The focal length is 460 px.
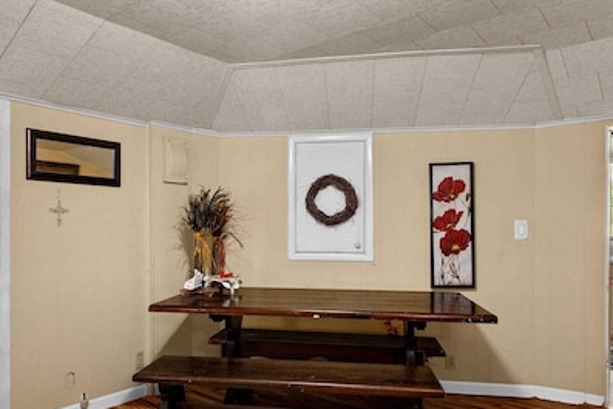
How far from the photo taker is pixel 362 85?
10.6 feet

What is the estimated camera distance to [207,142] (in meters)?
3.63

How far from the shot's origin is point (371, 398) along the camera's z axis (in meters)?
3.15

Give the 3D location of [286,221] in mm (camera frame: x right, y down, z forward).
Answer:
(-167, 141, 3623)

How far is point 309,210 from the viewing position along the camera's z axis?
3.59 m

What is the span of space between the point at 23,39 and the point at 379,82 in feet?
6.99

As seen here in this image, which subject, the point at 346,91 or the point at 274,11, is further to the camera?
the point at 346,91

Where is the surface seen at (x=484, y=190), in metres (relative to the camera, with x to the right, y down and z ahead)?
(1.29, -0.09, 3.42)

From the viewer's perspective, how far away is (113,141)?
10.1ft

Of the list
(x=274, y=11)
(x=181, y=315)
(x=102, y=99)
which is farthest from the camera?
(x=181, y=315)

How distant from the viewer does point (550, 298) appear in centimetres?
332

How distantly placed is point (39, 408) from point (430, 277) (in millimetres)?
2754

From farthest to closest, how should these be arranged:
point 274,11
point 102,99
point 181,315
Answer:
point 181,315
point 102,99
point 274,11

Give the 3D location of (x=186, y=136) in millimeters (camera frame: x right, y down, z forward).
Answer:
(-931, -516, 3491)

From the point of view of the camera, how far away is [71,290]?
281 cm

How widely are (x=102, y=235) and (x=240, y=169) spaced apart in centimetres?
119

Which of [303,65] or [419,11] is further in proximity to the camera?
[303,65]

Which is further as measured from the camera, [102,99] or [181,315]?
[181,315]

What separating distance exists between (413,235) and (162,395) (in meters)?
2.07

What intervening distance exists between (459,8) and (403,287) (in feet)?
6.36

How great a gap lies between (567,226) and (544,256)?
0.26m

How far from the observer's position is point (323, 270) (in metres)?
3.58

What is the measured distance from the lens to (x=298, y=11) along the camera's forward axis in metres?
2.42
